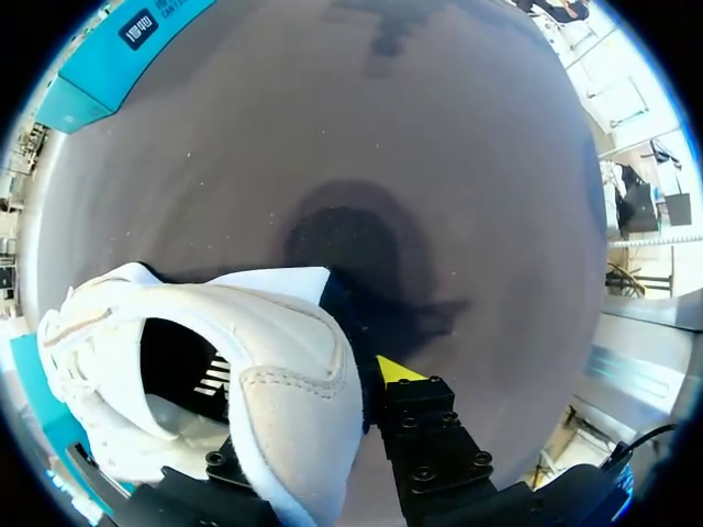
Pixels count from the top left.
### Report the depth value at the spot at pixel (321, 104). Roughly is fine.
It's roughly 135 mm from the lens.

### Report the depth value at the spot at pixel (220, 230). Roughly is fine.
It's roughly 134 mm from the lens.

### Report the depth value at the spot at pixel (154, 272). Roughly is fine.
It's roughly 132 mm from the lens.

